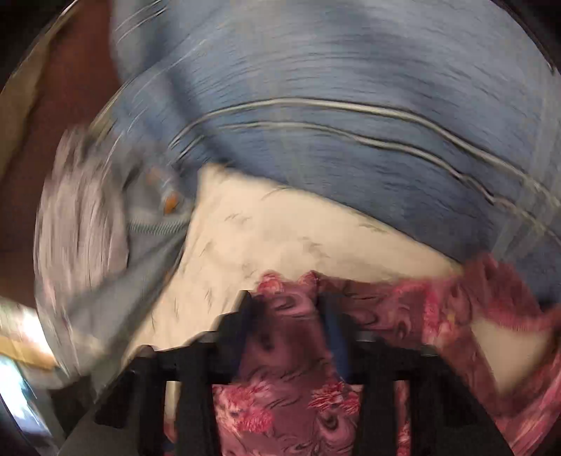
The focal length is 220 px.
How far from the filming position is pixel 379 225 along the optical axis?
14.2 centimetres

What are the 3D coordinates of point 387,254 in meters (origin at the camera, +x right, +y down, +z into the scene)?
(0.070, 0.010, 0.135)

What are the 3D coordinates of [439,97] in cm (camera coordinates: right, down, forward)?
(6.3, -5.8, 5.6)

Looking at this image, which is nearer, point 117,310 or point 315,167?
point 315,167

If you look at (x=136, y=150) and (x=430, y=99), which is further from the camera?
(x=136, y=150)

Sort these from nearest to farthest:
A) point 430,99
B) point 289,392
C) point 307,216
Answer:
point 430,99 → point 289,392 → point 307,216

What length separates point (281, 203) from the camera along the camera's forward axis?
0.18 m

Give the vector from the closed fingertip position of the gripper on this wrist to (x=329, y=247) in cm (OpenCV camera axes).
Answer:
(3.2, -3.1, 2.4)

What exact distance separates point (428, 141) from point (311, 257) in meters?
0.11

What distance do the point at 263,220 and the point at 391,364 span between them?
14.9cm

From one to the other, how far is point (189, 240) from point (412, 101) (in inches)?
8.85

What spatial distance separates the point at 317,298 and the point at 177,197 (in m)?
0.18

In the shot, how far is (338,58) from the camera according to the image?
7.1 centimetres

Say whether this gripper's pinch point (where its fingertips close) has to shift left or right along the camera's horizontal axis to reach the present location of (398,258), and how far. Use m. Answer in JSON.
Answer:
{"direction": "right", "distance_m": 0.076}

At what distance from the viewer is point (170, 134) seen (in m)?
0.19

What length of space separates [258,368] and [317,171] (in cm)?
12.6

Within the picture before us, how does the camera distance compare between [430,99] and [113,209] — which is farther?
[113,209]

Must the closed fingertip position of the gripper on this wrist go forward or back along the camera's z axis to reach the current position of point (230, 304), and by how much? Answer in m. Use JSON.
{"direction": "forward", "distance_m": 0.045}

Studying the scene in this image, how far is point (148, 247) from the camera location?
0.20 metres

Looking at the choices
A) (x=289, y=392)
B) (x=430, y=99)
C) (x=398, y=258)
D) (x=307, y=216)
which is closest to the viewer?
(x=430, y=99)

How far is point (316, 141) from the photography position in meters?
0.12

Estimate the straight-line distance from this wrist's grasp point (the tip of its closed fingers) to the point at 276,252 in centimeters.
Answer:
4.9

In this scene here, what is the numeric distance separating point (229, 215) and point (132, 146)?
0.16 meters

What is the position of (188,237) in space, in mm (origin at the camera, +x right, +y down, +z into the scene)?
(-103, -2, 218)

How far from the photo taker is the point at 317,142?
0.401 feet

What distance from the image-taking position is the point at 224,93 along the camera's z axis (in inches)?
5.07

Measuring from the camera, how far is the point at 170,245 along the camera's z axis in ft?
0.67
